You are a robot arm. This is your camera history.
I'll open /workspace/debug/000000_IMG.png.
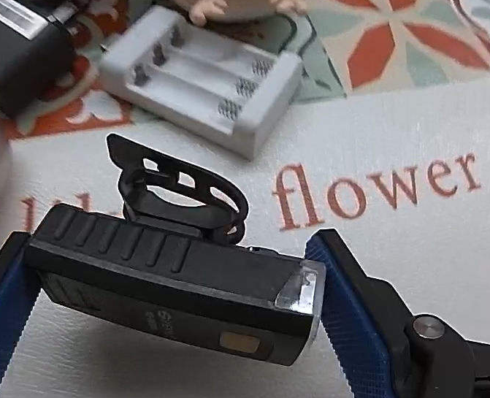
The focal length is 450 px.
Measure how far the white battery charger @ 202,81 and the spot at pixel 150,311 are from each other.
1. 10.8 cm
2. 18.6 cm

1

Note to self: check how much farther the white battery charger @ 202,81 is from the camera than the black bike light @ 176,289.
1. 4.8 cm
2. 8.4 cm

2

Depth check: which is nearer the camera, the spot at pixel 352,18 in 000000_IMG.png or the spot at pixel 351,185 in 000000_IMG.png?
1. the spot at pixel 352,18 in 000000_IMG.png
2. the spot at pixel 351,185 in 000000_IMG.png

2

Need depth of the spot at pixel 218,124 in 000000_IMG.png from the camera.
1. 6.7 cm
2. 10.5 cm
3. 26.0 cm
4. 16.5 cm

4

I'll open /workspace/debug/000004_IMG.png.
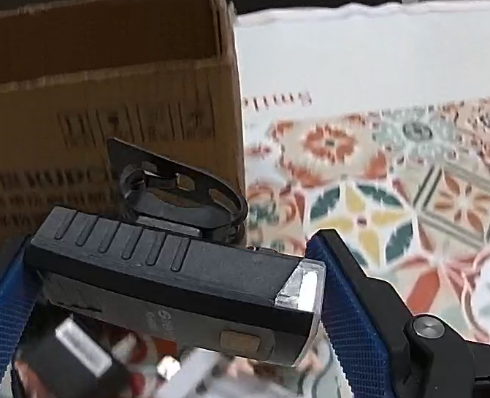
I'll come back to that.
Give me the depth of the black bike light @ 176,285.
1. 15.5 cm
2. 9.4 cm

2

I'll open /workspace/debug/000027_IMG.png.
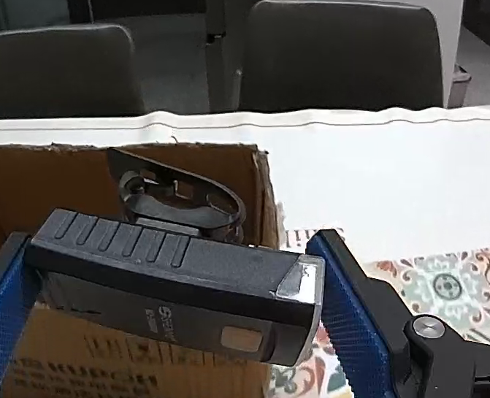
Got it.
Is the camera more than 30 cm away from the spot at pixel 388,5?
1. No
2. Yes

2

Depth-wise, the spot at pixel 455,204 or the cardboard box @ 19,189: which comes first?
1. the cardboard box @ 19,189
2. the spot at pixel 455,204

1

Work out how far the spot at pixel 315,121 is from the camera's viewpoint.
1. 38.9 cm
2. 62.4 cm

2

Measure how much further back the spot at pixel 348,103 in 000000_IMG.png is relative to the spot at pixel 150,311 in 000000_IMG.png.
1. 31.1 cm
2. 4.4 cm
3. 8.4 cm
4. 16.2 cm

3

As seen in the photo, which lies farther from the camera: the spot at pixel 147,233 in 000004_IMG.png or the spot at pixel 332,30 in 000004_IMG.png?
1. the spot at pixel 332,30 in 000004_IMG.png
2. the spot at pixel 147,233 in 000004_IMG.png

1

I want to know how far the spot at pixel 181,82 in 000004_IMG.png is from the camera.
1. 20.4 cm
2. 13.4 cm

1

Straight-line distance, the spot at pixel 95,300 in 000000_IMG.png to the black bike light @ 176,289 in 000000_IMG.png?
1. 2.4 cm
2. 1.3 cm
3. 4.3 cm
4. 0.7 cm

1

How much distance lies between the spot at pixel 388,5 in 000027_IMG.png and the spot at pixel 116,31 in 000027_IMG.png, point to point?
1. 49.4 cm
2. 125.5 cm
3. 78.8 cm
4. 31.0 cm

1

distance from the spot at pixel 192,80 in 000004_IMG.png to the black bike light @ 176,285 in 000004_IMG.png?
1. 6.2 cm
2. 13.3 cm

2

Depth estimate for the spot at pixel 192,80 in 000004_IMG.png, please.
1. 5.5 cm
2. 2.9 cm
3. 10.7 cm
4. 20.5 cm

4

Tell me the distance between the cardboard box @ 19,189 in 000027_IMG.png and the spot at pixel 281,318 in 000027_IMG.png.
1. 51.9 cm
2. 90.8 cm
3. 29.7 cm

3

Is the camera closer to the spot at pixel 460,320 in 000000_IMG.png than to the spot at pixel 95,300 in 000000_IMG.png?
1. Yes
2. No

2

